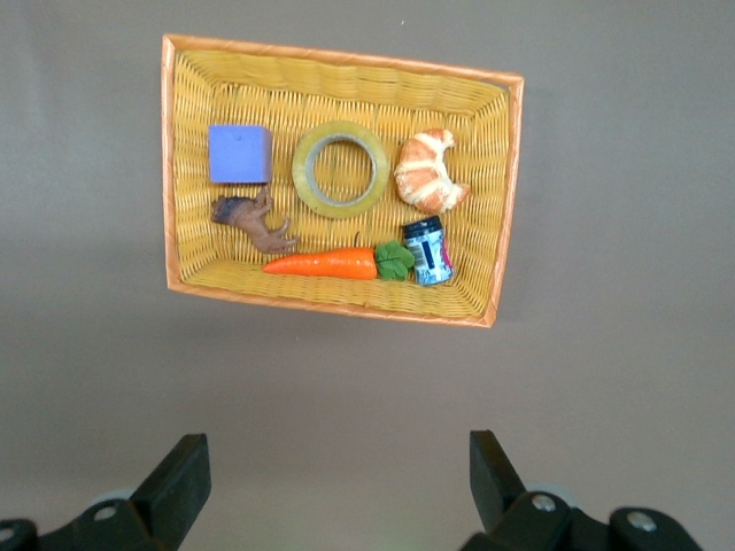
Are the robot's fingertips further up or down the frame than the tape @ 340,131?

down

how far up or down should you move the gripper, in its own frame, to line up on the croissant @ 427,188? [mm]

120 millimetres up

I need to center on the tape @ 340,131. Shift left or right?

left

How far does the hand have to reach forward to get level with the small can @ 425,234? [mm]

~368 millimetres

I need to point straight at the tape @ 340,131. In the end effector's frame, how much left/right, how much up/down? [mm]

20 millimetres left, then 187 millimetres up

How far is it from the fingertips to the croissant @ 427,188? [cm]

~39 centimetres

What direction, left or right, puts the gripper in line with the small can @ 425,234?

right

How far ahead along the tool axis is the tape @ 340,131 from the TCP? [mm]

~376 millimetres

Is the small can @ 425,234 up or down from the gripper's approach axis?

up

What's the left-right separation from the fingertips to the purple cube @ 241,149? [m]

0.13 metres left

